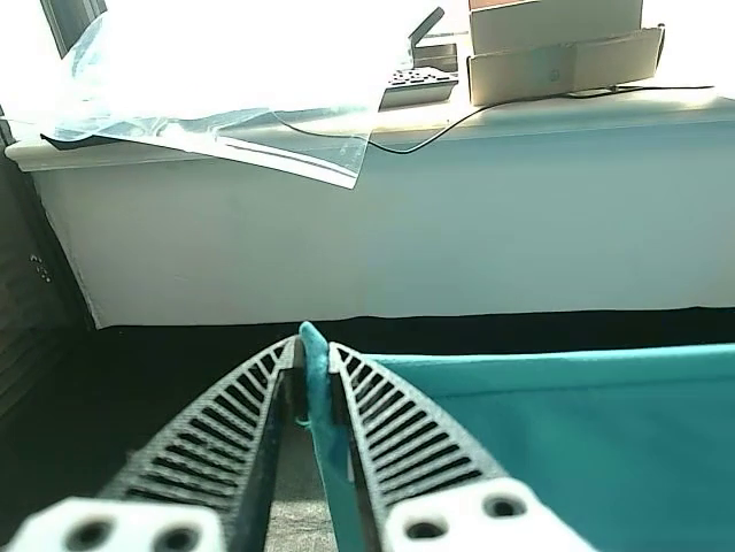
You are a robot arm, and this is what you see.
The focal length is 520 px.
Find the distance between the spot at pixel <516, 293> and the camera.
640mm
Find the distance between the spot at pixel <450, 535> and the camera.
72mm
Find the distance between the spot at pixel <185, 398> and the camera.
645mm
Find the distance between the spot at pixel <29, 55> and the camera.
647mm
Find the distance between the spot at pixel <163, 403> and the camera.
644mm
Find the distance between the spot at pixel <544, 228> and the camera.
595mm
